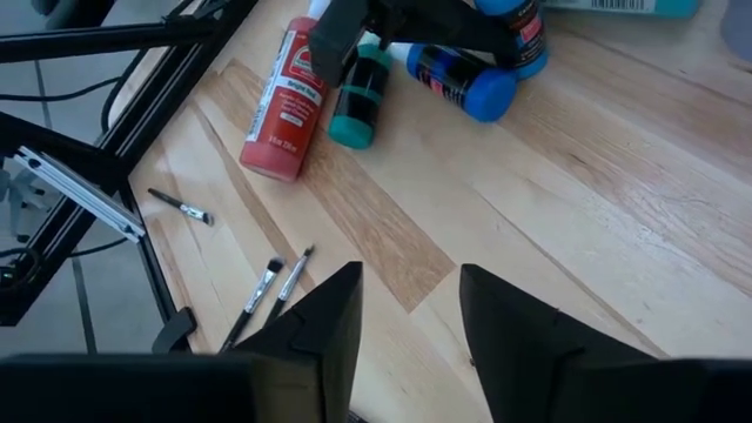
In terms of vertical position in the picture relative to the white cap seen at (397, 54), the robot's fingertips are further down.
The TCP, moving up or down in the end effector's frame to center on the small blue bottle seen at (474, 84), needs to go 4.8 cm up.
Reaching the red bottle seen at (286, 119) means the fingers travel 8.4 cm left, 1.9 cm up and 22.0 cm forward.
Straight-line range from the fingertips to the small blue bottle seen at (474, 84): 17.3 cm.
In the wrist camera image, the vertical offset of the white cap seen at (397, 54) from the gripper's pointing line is 6.8 cm up.
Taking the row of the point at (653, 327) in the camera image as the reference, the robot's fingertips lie above it.
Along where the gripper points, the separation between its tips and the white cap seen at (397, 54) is 23.9 cm.
